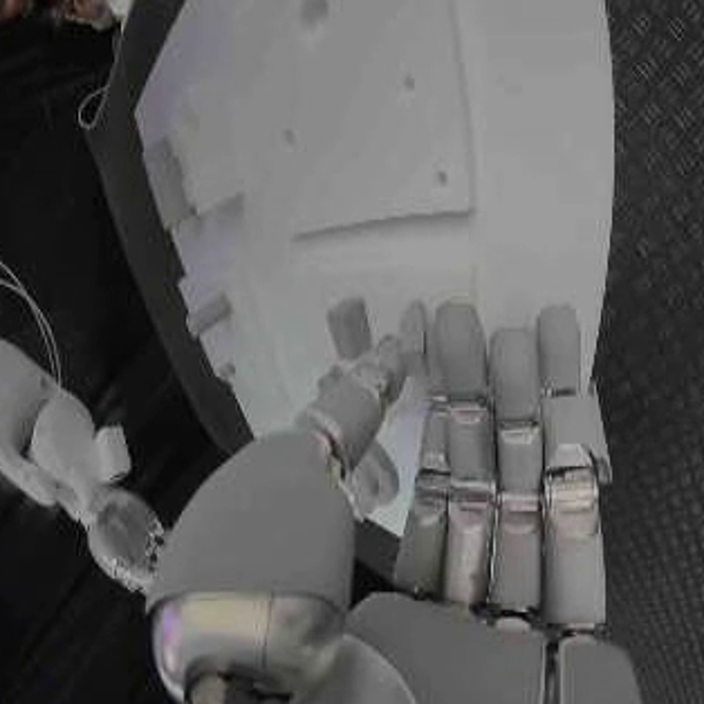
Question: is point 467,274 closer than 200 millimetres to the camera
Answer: yes

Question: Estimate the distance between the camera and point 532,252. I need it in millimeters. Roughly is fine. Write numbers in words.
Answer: one hundred one millimetres

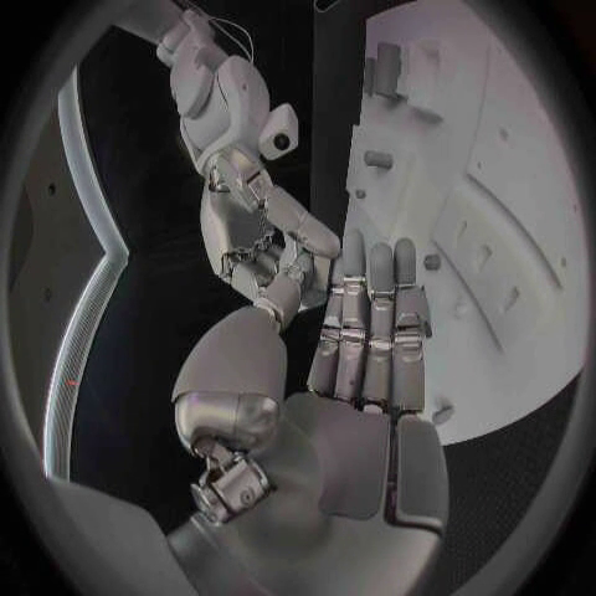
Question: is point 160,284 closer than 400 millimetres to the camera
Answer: no

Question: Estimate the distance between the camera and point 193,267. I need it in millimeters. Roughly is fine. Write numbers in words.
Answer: one thousand thirty-eight millimetres

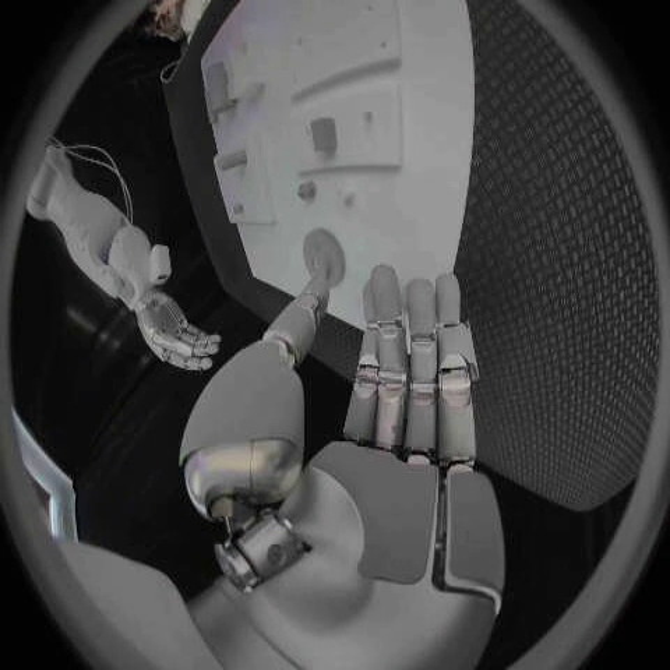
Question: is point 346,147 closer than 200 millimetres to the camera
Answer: yes

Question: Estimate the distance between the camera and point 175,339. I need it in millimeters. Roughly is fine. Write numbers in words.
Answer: two hundred sixty-four millimetres

